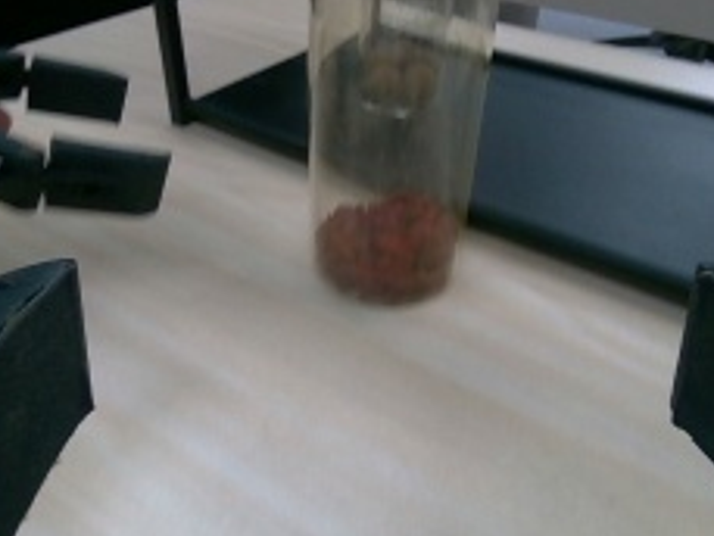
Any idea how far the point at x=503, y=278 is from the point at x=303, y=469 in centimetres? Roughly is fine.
13 centimetres
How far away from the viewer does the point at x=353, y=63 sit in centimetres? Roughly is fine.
22 centimetres
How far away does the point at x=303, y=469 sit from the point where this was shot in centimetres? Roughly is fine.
21 centimetres
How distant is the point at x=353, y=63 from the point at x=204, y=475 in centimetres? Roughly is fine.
14 centimetres
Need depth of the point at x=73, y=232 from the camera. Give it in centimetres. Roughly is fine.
31 centimetres
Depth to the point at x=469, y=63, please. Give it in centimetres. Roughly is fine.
23 centimetres
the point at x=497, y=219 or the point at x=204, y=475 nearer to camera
the point at x=204, y=475
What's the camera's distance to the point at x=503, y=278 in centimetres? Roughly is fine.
30 centimetres
